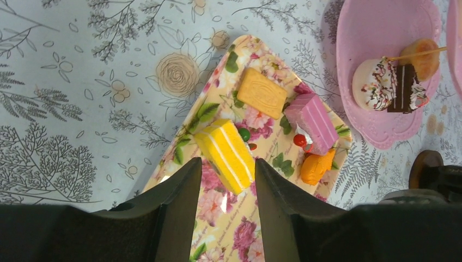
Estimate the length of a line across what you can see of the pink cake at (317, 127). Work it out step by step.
Physical size: about 7.1 cm
Edge pixels: (295, 98), (331, 147)
Size in the image = sqrt((331 - 295)^2 + (147 - 98)^2) = 61 px
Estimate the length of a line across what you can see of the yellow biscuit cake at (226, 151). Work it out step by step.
Physical size: about 6.7 cm
Edge pixels: (210, 125), (248, 186)
Size in the image = sqrt((248 - 210)^2 + (186 - 125)^2) = 72 px
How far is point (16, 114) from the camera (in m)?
0.16
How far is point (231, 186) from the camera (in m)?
0.22
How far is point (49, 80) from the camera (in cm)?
16.8
